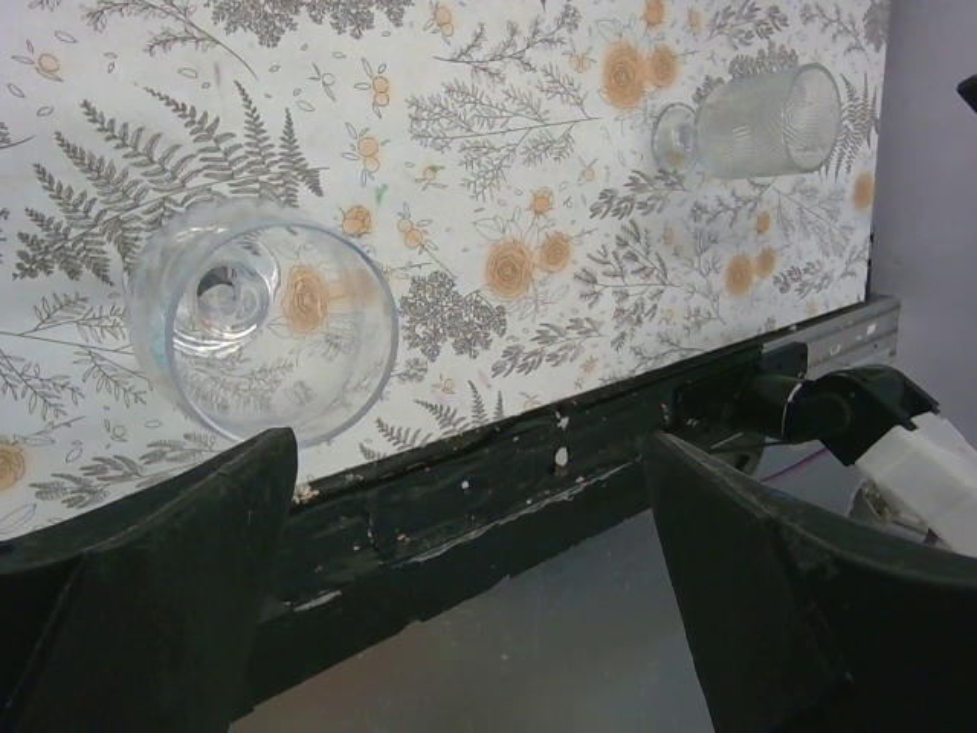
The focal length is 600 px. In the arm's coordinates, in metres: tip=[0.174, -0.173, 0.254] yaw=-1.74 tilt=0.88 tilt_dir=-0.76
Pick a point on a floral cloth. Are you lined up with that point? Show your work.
Floral cloth: at (469, 136)
Spot straight below the gripper: (247, 340)
Offset right in the image ≈ 0.143 m
Offset up in the image ≈ 0.124 m
Image right, in the arm's axes = (cos(yaw), sin(yaw)) = (cos(-1.74), sin(-1.74)) = (-0.168, -0.986)
Image up, in the arm's axes = (-sin(yaw), cos(yaw)) = (0.986, -0.168)
Move = offset right × image right + offset up × image up = 0.143 × (-0.168, -0.986) + 0.124 × (0.986, -0.168) = (0.098, -0.162) m
New position = tip + move = (0.174, -0.173) + (0.098, -0.162) = (0.272, -0.335) m
Length of the move = √(0.098² + (-0.162)²) = 0.189 m
Lined up (within 0.02 m)? 0.189 ≥ 0.02, so no
